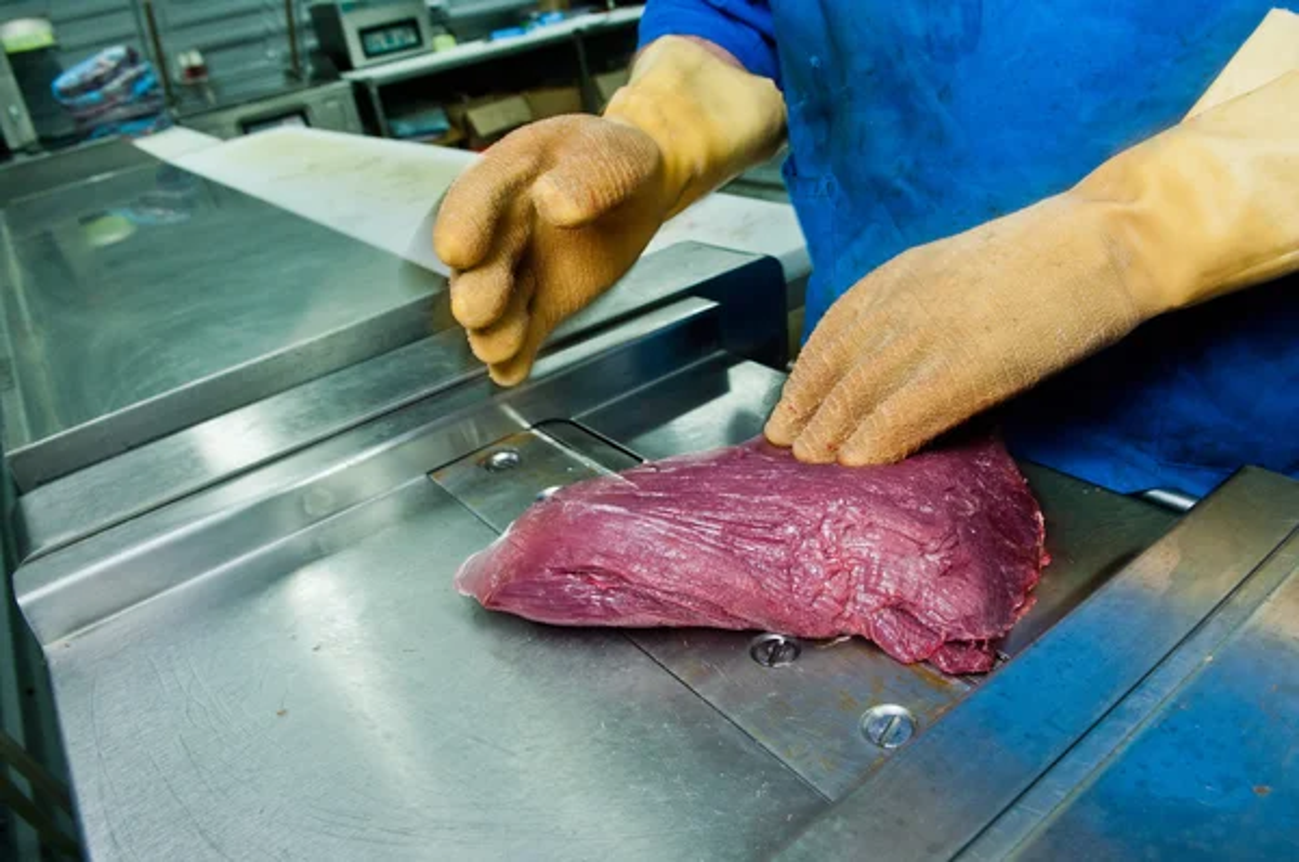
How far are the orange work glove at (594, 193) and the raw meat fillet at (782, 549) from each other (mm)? I get 234 millimetres.
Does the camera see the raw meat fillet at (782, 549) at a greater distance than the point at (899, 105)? no
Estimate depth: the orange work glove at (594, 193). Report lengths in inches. I'd say 28 inches.
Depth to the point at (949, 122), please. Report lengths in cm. Its depth is about 71 centimetres.
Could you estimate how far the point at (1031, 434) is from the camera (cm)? Looks like 75 centimetres.
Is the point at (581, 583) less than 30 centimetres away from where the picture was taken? no
